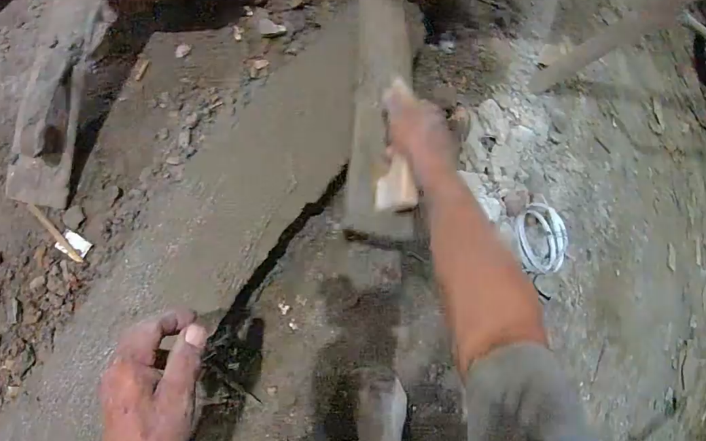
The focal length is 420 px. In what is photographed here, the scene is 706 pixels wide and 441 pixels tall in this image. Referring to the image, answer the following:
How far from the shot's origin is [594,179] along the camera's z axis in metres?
1.009

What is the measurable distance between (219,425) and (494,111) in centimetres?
76.5

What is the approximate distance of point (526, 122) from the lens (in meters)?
0.901

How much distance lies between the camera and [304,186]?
2.025 ft

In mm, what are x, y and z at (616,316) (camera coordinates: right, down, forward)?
(759, 217, 980)

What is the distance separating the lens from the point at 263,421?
0.557 meters

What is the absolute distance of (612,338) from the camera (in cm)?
96.4

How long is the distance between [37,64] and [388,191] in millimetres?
488

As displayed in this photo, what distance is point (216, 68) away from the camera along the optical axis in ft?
2.088

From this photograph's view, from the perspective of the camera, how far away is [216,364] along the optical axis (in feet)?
1.805

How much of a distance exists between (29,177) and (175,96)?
260 millimetres

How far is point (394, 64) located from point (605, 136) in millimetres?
848

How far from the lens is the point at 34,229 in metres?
0.473

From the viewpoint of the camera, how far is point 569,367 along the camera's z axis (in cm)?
86.3

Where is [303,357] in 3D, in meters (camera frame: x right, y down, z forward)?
(-0.070, 0.202, 0.595)

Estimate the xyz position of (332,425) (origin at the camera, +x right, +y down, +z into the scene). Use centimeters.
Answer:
(-2.0, 31.5, 59.9)

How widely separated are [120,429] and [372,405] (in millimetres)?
431
